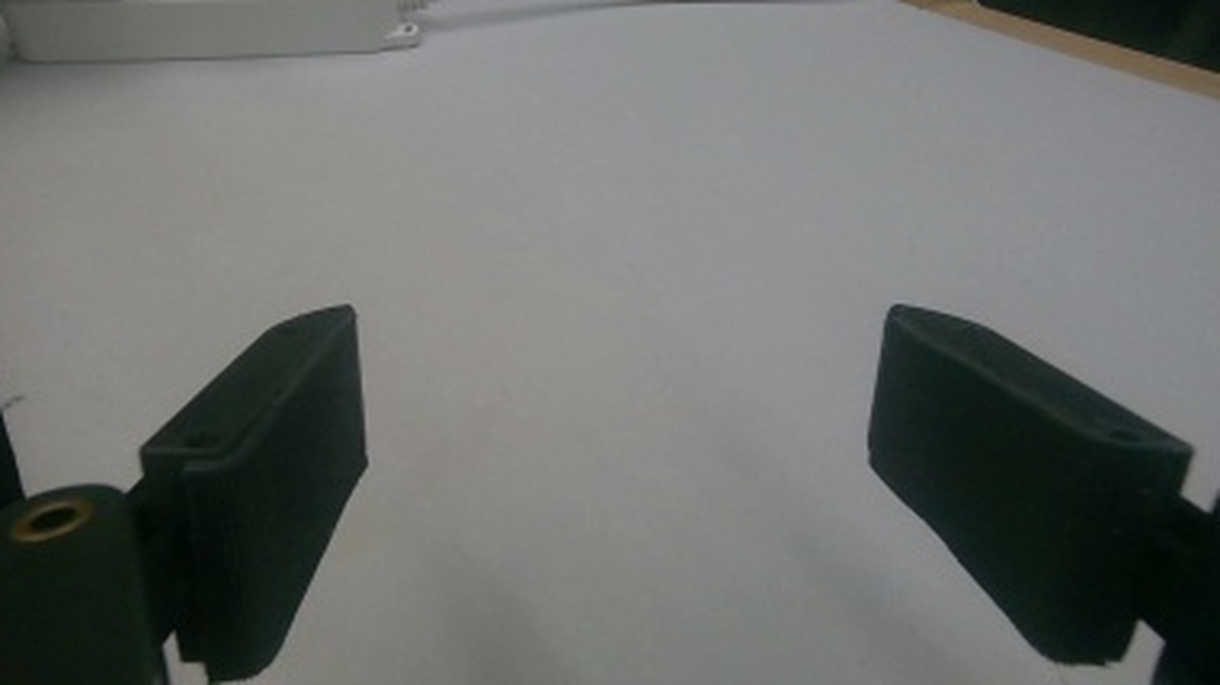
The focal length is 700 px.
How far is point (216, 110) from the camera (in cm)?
33.0
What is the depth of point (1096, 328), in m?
0.224
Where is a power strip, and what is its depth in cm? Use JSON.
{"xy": [273, 4], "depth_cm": 36.1}
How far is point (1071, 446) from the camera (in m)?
0.070
